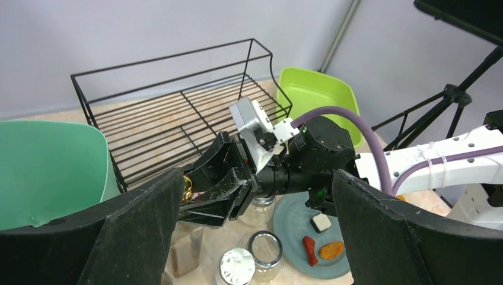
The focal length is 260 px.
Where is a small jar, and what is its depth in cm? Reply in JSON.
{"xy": [235, 272], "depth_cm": 39.0}
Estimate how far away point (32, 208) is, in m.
0.476
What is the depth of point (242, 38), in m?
0.853
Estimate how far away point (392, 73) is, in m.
0.900
